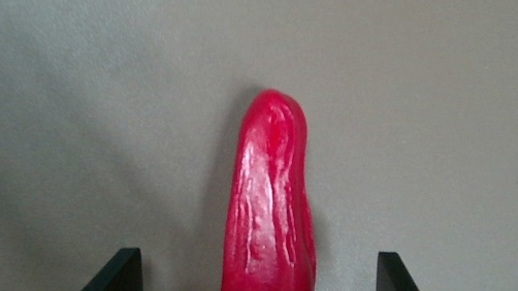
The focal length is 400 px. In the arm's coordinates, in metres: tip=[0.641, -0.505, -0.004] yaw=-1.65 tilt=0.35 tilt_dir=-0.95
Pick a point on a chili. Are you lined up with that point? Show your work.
Chili: at (272, 214)
Where the gripper would land: (259, 275)
Offset right in the image ~ 0.000 m
Offset up in the image ~ 0.026 m
Image right, in the arm's axes = (cos(yaw), sin(yaw)) = (cos(-1.65), sin(-1.65)) = (-0.079, -0.997)
Image up, in the arm's axes = (-sin(yaw), cos(yaw)) = (0.997, -0.079)
Move = offset right * image right + offset up * image up = 0.000 * (-0.079, -0.997) + 0.026 * (0.997, -0.079) = (0.026, -0.002) m
Goal = tip + move = (0.641, -0.505) + (0.026, -0.002) = (0.667, -0.507) m
Distance to move = sqrt(0.026**2 + (-0.002)**2) = 0.026 m
Lined up (within 0.02 m)? 0.026 >= 0.02, so no
